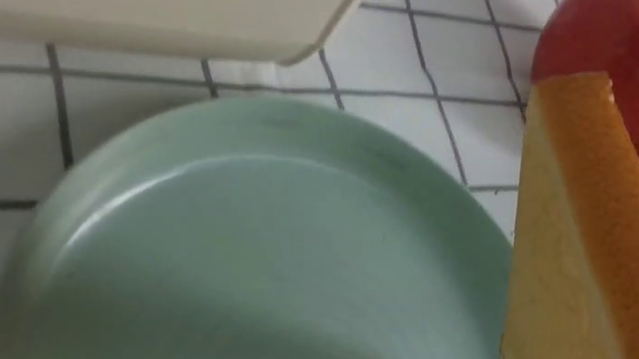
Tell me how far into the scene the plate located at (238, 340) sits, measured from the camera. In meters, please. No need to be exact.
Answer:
Around 0.25 m
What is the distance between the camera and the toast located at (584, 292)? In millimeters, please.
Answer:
Around 129 mm
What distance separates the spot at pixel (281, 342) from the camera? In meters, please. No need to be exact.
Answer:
Around 0.26 m
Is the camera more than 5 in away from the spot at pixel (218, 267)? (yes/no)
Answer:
Yes
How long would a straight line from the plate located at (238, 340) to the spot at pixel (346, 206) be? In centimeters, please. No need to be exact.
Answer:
Around 7 cm
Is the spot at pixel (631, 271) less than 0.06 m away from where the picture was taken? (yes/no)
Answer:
No
